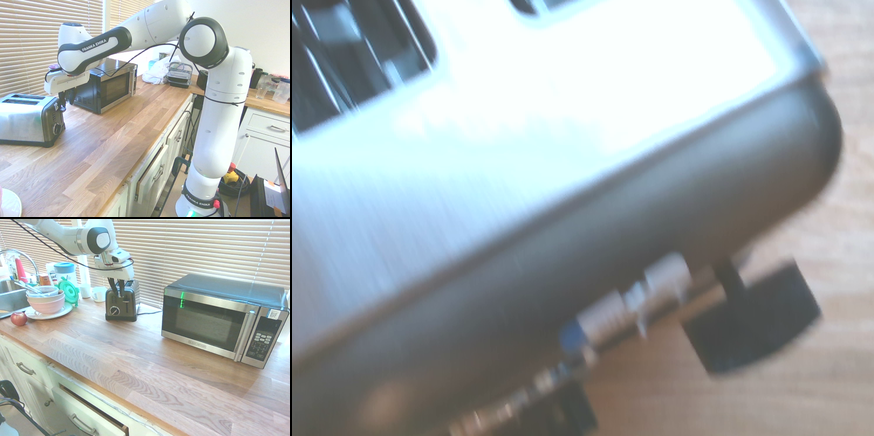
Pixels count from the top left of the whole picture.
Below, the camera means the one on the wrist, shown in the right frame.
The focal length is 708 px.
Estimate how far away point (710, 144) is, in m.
0.148
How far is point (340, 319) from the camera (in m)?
0.137
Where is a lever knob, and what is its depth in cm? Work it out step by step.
Location: (751, 319)
Edges: (689, 338), (804, 281)
Span in the image = √((804 - 689)² + (338 - 281)²) = 128 px
Real span ≈ 3.5 cm
Depth = focal length × real span / span in the image = 708 × 3.5 / 128 = 19.4 cm
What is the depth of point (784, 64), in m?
0.154
